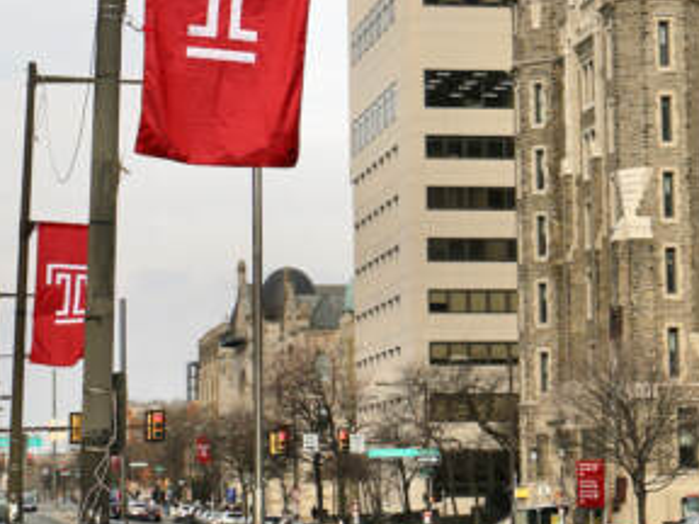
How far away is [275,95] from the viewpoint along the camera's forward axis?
44.3ft

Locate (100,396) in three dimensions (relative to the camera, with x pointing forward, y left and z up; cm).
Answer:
(1355, 172, -93)

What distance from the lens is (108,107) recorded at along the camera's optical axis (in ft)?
44.7

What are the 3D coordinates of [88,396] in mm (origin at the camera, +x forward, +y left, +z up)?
(13454, 1794, -925)

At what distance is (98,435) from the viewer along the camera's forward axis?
13.5m

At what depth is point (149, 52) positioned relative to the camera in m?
13.2

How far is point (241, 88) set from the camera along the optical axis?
1341 centimetres

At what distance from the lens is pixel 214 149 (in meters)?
13.3

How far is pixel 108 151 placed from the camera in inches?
538

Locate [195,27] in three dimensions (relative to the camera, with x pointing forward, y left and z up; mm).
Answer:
(13302, 1048, 1592)

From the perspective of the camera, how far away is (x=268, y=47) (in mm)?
13517

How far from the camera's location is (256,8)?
13.5 metres
